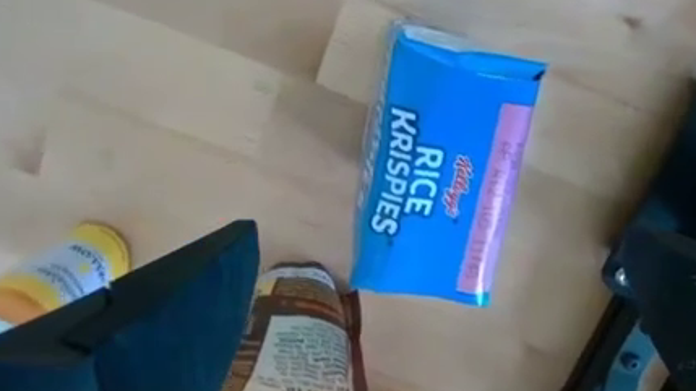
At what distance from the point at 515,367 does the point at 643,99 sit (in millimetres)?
162

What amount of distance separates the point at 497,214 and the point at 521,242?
14.6cm

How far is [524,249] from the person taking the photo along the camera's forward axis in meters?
0.275

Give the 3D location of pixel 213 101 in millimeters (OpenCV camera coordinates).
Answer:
(-65, -46, 261)

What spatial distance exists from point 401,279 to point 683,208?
0.168 m

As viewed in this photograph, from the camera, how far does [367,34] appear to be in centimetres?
24.5

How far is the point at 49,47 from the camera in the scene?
0.258m

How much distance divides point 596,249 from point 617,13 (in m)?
0.121

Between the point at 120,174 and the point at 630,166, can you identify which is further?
the point at 120,174

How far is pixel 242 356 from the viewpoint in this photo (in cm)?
22.5

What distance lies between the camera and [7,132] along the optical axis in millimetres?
274

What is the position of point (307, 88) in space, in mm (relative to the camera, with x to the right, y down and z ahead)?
(-19, -52, 255)

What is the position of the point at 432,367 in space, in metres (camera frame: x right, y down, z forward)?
(0.048, 0.097, 0.302)

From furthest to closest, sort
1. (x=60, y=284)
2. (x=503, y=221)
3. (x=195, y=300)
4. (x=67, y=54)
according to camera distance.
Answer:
(x=67, y=54) > (x=60, y=284) > (x=503, y=221) > (x=195, y=300)

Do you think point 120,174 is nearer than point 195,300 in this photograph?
No

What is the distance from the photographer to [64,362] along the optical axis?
6.0 centimetres

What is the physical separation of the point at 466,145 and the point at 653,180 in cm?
15.3

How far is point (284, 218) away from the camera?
10.96 inches

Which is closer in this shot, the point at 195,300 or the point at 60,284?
the point at 195,300

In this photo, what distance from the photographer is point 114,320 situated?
0.069 m

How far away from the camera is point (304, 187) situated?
0.272 metres

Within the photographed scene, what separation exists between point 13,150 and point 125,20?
0.293 ft

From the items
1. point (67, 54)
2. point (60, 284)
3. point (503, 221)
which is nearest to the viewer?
point (503, 221)
